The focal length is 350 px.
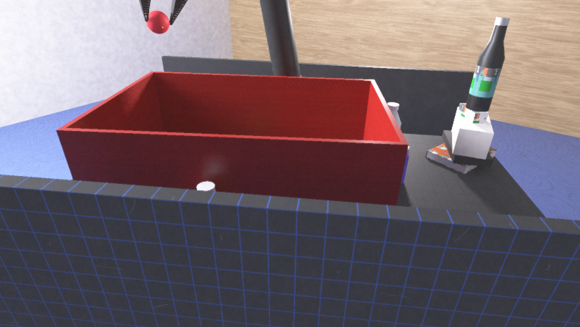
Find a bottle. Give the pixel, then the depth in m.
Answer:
(488, 69), 0.878 m

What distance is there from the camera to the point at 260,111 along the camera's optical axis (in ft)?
3.233

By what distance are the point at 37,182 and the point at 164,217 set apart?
132 millimetres

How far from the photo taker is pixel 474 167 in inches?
38.21

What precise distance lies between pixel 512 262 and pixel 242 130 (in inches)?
31.69

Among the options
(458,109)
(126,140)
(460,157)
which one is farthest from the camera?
(458,109)

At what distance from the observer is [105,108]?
73.6cm

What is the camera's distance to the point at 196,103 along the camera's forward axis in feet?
3.236

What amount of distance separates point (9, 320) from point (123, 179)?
0.269 meters

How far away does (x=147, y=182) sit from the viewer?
65.1cm

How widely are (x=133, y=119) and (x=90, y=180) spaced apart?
0.790 feet

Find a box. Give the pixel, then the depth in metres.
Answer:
(471, 137), 0.906 metres

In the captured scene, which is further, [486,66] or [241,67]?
[241,67]

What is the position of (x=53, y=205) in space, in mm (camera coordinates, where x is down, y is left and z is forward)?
(40, 228, 344)

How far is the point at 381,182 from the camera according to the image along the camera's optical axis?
0.619m

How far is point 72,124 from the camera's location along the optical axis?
0.637 metres

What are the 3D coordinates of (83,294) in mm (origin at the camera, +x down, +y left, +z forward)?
(150, 236, 405)

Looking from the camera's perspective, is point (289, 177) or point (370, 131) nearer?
point (289, 177)

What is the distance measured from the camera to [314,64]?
1275 millimetres
